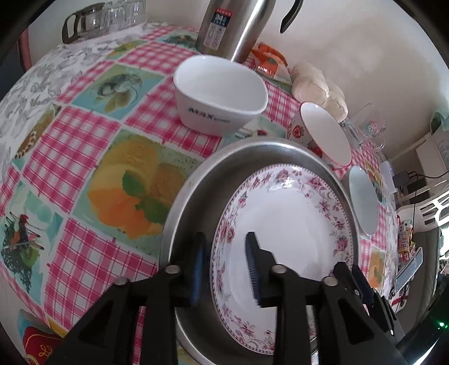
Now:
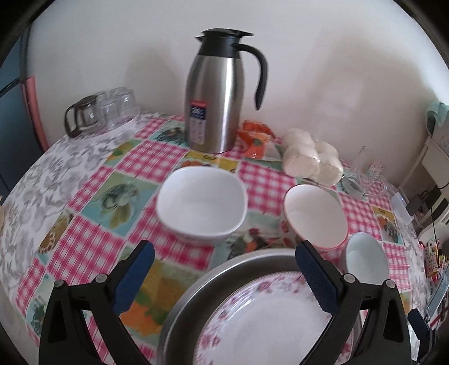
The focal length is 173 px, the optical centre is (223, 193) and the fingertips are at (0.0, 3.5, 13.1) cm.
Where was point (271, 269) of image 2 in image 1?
[291, 160]
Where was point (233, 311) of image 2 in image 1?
[251, 198]
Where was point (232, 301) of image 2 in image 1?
[255, 182]
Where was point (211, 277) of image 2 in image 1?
[234, 149]
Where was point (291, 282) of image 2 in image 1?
[305, 183]
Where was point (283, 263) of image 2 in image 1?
[301, 159]
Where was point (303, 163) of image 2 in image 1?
[313, 92]
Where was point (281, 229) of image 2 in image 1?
[292, 134]
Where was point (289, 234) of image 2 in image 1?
[302, 139]
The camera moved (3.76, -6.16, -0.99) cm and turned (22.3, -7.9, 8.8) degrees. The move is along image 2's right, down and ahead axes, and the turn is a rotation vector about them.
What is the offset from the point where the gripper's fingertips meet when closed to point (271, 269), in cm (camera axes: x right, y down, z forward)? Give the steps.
Same point in image 1: (291, 160)
Lens distortion: too large to triangulate
Depth ~ 16.2 cm
Right of the camera ~ 5.0 cm
Down from the camera ~ 7.9 cm
From the fingertips = (right, down, depth) - fingertips = (5.0, 7.9, 16.2) - (0.0, 3.5, 13.1) = (5.0, 4.4, 3.1) cm
Is that point where the fingertips would close? no
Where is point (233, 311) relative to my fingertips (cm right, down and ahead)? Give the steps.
Same point in image 1: (251, 198)
Lens distortion: significant, but it mostly cancels in the depth
With the camera's turn undone = (251, 198) rotated by (-22.3, 7.9, -8.8) degrees = (286, 264)
Disparity in x = 286 - 233 = 53 px
Pixels from centre = 286 - 223 = 63 px
Depth = (focal length * move right - pixels from centre * move ahead) / disparity = (173 * 3.76 - 63 * (-0.99)) / 53 = (650.48 - (-62.37)) / 53 = 712.85 / 53 = 13.5 cm
Right of the camera ~ 0.9 cm
Down from the camera ~ 11.2 cm
From the fingertips = (right, down, depth) - fingertips = (0.9, 11.2, 13.5) - (0.0, 3.5, 13.1) = (0.9, 7.7, 0.4) cm
Is that point where the fingertips would close? no
